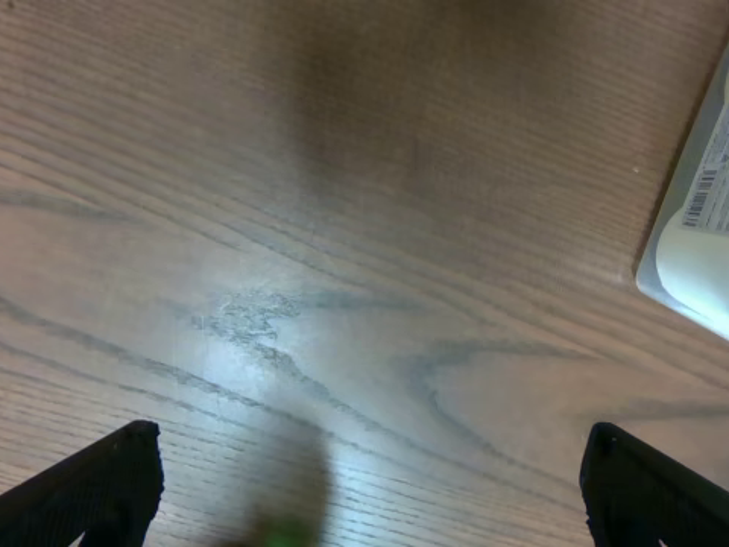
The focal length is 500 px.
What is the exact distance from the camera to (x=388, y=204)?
242 millimetres

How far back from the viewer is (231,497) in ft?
0.89

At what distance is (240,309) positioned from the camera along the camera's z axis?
0.25 meters

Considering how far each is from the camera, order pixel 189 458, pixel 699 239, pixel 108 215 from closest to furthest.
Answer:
pixel 699 239, pixel 108 215, pixel 189 458

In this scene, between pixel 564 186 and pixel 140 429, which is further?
pixel 564 186

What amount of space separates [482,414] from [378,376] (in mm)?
61

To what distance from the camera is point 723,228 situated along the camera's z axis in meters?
0.20

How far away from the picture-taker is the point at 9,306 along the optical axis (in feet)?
0.79

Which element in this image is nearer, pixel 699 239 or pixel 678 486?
pixel 678 486

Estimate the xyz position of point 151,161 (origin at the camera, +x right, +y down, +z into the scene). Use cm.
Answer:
(-10.0, -5.2, 23.1)

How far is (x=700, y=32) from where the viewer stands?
0.768ft

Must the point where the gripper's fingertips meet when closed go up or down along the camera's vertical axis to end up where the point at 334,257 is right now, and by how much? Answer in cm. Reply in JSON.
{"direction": "up", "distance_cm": 4.2}

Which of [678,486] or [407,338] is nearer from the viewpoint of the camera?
[678,486]

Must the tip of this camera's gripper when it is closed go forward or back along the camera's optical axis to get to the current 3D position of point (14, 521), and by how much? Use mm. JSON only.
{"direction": "back", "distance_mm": 36}

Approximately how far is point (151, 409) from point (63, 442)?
0.167 feet

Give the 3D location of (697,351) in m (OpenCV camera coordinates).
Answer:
(0.183, 0.043, 0.268)

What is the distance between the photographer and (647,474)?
73 millimetres

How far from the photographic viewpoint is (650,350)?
26.6 cm

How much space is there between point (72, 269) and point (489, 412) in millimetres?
227

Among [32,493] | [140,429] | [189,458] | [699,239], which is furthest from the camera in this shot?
[189,458]

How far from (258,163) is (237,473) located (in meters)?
0.17

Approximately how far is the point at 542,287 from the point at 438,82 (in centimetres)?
11.6

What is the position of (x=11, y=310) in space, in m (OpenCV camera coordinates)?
(-0.175, 0.018, 0.242)

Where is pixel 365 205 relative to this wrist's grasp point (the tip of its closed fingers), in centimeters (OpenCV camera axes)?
(0.1, -6.7, 14.7)

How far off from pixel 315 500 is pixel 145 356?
0.398ft

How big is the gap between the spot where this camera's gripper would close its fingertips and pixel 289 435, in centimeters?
18.2

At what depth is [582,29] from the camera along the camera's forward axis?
23.1 cm
